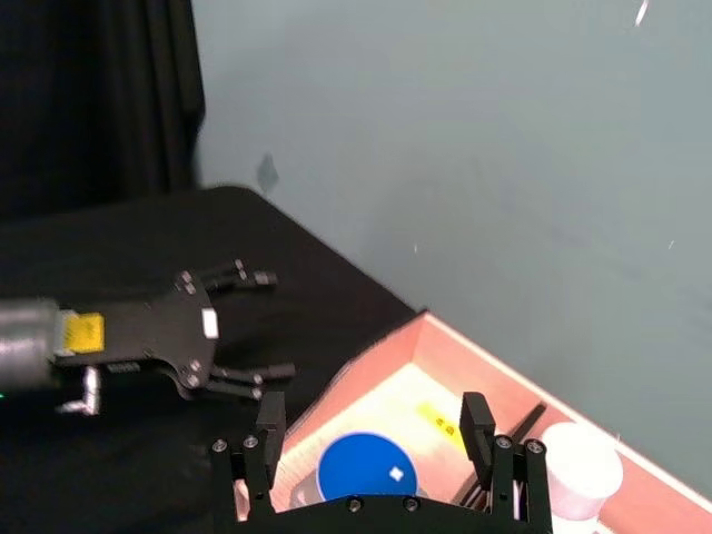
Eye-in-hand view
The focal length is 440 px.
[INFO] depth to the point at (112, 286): 0.54 m
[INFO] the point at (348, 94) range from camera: 0.57 m
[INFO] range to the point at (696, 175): 0.32 m
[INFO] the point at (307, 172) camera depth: 0.69 m
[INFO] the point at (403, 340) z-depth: 0.34 m
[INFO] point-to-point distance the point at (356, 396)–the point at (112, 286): 0.37 m
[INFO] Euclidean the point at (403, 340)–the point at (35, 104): 0.80 m
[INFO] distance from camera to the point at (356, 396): 0.33 m
